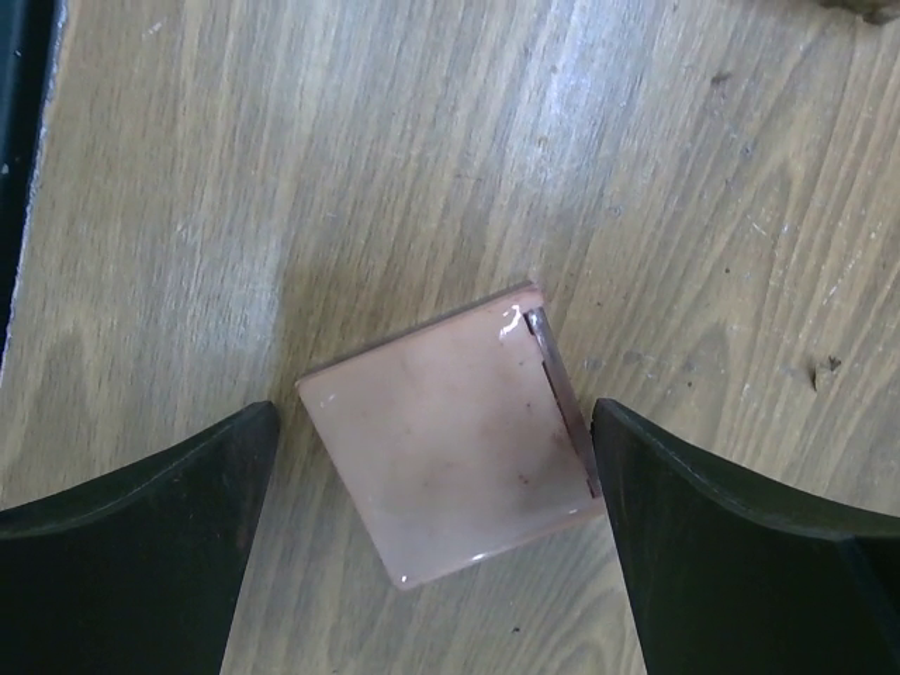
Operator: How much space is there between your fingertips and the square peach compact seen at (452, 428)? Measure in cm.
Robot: From the end effector fingertips to the square peach compact seen at (452, 428) it is 0.7 centimeters.
